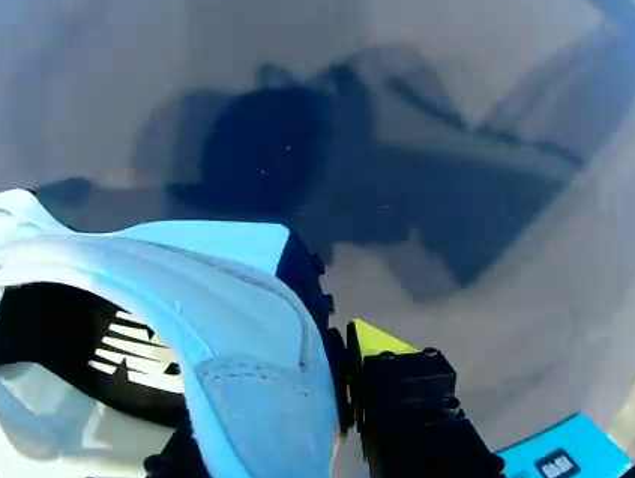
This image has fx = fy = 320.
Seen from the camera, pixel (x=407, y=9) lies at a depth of 6.8 in.
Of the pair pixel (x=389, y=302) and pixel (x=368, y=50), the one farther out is pixel (x=389, y=302).
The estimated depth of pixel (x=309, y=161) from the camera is 7.8 in.
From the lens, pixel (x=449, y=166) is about 8.0 in away.
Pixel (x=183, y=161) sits 7.6 in from the camera.
